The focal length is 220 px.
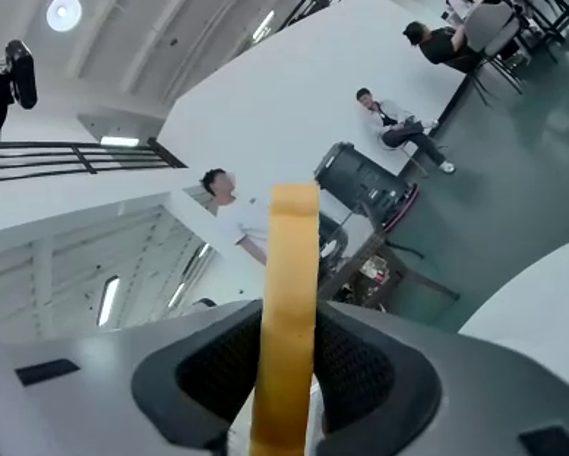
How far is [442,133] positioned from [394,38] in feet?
5.023

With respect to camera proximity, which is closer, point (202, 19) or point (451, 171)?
point (451, 171)

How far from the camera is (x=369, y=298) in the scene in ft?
3.996

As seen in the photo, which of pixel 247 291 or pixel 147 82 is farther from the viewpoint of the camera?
pixel 247 291

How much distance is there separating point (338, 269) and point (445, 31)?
2434 millimetres

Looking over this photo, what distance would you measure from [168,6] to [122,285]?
6091mm

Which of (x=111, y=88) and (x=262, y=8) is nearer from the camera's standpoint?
(x=111, y=88)

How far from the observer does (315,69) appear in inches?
100.15

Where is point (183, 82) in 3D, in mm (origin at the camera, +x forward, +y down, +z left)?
(5345, -4231, 3051)

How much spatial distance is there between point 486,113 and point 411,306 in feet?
6.696

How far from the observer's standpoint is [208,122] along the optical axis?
2.980m

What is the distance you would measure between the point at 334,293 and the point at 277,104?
8.676 ft

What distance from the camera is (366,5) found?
213.3 centimetres

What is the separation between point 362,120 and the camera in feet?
8.616

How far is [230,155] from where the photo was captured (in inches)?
120.01

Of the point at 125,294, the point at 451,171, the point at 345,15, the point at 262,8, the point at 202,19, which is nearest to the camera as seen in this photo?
the point at 451,171

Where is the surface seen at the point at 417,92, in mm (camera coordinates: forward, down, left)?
(2392, -1792, -1845)

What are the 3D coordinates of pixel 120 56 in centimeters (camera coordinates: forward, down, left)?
(335.1, -369.7, 374.7)

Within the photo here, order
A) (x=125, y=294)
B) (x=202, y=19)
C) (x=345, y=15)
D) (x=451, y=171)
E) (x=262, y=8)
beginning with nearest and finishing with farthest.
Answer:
(x=451, y=171) → (x=345, y=15) → (x=125, y=294) → (x=202, y=19) → (x=262, y=8)

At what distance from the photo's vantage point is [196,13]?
3.896 m

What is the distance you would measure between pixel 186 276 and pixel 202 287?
0.937 meters

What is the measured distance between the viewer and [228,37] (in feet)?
17.359

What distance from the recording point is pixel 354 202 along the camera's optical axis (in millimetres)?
2253
